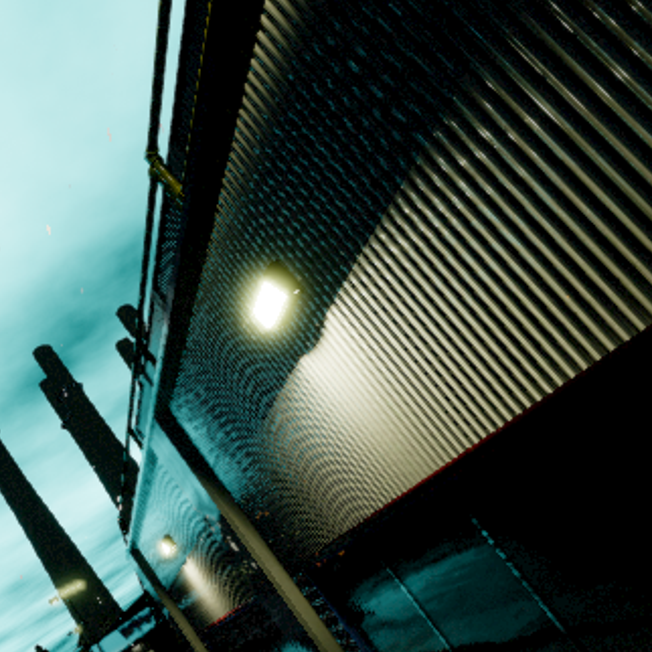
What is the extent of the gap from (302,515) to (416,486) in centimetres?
198

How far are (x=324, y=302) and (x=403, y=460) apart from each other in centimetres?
118

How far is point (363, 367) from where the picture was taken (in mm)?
4256

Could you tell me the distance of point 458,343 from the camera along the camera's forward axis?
3528 millimetres

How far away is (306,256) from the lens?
421 cm

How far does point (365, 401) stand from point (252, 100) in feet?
6.51

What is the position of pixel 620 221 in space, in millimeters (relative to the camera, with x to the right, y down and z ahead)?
(1069, -357, 2646)

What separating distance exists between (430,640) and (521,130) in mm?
4406

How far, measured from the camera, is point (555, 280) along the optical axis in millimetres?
2949

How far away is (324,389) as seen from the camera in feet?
15.5

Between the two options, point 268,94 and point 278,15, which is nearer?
point 278,15

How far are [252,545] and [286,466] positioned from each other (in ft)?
6.05

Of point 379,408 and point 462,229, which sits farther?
point 379,408

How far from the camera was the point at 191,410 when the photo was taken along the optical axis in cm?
708

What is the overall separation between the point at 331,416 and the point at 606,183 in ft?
8.81

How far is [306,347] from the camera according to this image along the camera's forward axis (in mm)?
4670

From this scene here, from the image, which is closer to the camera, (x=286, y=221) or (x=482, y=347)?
(x=482, y=347)

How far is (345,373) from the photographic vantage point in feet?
14.6

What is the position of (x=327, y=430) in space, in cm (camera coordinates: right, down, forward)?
(-1, 82, 497)

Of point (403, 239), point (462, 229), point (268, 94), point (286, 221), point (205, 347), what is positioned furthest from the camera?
point (205, 347)

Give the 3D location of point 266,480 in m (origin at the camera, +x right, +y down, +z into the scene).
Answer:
(-0.61, 1.57, 6.34)

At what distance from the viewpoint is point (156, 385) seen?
677cm

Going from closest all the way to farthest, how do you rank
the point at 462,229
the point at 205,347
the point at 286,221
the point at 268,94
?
the point at 462,229
the point at 268,94
the point at 286,221
the point at 205,347
